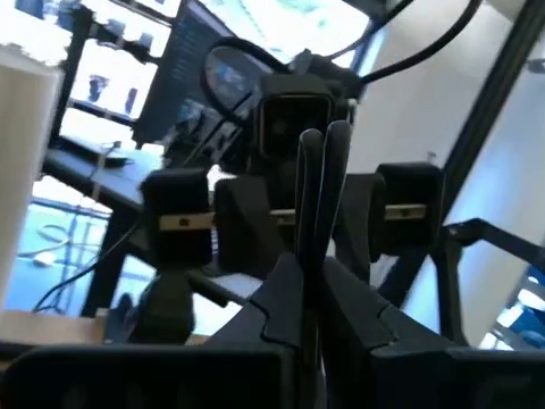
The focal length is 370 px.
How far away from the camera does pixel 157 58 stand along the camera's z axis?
2.783 feet

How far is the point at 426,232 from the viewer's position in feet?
0.810

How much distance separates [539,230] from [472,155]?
9.624 ft

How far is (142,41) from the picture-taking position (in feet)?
3.583

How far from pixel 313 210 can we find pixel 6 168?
290 millimetres

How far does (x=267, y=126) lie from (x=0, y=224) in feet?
0.795

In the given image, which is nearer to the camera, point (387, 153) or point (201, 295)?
point (201, 295)

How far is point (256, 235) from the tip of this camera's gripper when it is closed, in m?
0.087

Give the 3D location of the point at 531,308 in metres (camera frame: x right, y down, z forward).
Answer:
(2.440, 0.977, 3.419)

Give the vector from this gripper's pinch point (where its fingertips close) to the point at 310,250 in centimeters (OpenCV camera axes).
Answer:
(0.0, -0.8, -1.3)

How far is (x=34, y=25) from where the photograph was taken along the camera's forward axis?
2777 millimetres

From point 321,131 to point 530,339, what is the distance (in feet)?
13.749

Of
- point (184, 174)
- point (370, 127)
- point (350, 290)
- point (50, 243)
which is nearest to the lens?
point (350, 290)

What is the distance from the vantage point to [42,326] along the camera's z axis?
0.583 m

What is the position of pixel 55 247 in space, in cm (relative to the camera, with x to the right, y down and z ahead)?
(-143.8, 28.2, 240.7)

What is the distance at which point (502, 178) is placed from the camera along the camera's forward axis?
9.552 feet

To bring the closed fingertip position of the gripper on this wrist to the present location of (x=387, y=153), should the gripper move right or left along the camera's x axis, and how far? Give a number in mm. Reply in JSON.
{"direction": "right", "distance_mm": 943}

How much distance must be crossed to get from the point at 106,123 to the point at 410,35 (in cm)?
249.5

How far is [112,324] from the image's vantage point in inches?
24.73

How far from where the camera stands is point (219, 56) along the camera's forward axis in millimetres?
1040

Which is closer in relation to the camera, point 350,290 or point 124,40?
point 350,290

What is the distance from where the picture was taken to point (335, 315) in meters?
0.076

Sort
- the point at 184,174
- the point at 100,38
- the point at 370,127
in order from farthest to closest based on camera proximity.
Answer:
the point at 370,127
the point at 100,38
the point at 184,174

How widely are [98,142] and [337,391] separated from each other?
1.218 meters

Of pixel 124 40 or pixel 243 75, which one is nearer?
pixel 124 40

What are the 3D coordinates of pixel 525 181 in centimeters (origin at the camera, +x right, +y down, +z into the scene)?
(197.9, -18.2, 286.0)

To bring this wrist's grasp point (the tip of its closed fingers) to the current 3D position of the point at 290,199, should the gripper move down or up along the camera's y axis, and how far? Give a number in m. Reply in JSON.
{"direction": "up", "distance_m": 0.023}
